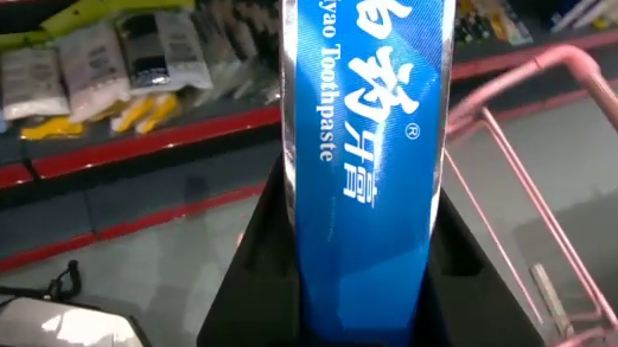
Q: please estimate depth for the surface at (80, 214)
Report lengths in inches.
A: 42.2 inches
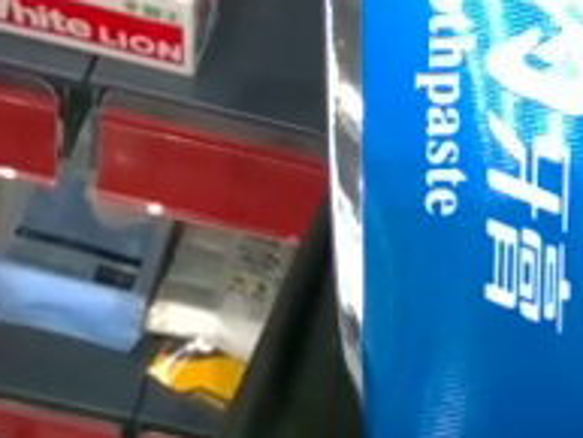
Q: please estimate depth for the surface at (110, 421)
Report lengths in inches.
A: 30.1 inches
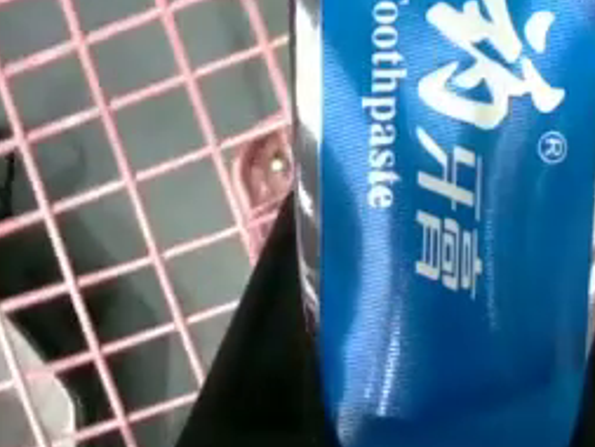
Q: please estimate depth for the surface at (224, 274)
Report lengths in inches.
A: 34.2 inches
